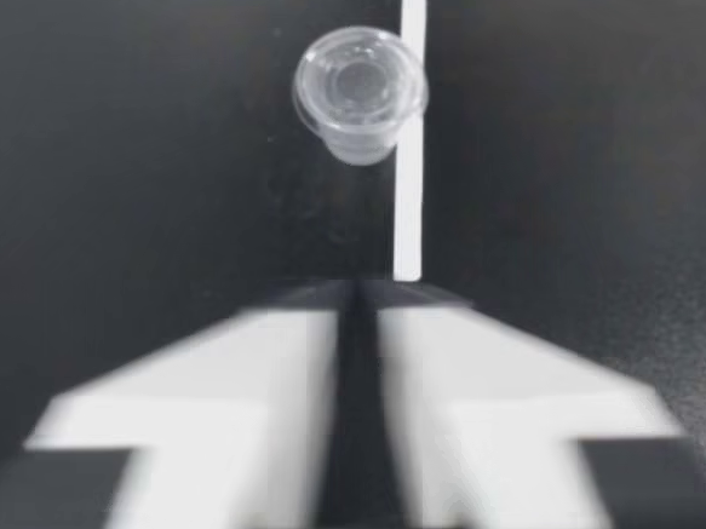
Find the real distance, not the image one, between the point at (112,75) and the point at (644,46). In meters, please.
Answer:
Approx. 0.207 m.
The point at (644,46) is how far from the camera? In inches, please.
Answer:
Approx. 11.8 in.
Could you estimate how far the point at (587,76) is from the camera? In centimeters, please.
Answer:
Approx. 29.4 cm.
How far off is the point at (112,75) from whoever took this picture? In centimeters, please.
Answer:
Approx. 29.9 cm.
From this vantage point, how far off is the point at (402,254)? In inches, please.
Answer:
Approx. 10.5 in.
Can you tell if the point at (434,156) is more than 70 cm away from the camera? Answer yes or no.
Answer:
No.
